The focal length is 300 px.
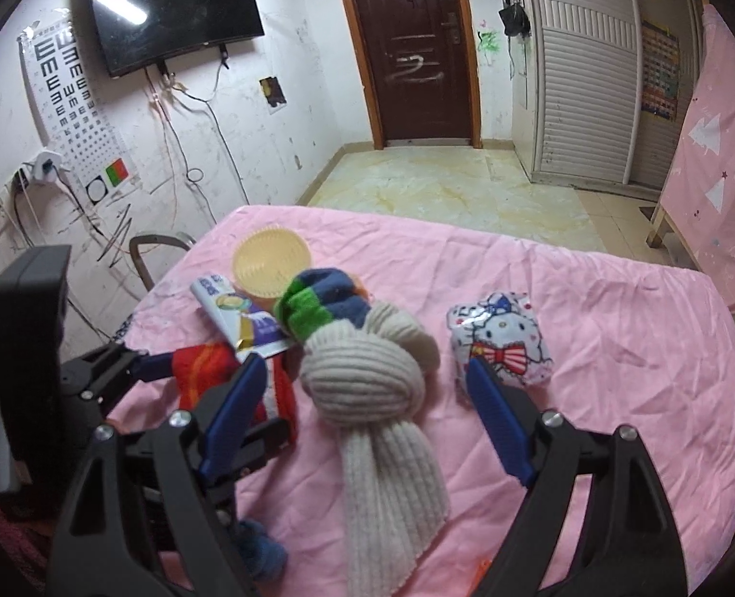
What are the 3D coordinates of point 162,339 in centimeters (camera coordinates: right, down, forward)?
(-18.1, 3.9, 21.5)

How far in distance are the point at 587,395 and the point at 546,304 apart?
2.74 inches

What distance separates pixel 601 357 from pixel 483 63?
2.343m

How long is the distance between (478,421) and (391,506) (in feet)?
0.217

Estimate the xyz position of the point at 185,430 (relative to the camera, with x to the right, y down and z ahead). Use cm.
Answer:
(-5.1, 3.8, 6.6)

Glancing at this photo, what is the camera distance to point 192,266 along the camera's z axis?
0.279m

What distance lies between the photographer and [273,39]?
118.3 cm

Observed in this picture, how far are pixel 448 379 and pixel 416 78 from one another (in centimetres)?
240.9

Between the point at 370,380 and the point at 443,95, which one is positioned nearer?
the point at 370,380

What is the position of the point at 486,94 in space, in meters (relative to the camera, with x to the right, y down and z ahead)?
(0.916, -1.542, 1.733)

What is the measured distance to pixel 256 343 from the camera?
6.50 inches

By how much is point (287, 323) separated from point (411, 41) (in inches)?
94.63

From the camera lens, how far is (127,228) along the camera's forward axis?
70.6 cm

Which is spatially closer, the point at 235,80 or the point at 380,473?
the point at 380,473

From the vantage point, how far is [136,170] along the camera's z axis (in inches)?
27.32

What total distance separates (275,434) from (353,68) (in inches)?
98.19

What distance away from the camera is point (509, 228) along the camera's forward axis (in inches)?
53.98

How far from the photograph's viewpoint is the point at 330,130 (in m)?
2.130

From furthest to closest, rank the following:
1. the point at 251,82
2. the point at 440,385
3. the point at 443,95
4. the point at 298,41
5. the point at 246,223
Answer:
1. the point at 443,95
2. the point at 298,41
3. the point at 251,82
4. the point at 246,223
5. the point at 440,385

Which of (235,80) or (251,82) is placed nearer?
(235,80)

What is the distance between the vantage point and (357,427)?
0.111 metres

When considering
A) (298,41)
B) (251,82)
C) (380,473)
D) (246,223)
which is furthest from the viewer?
(298,41)

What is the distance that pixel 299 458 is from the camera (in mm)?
141
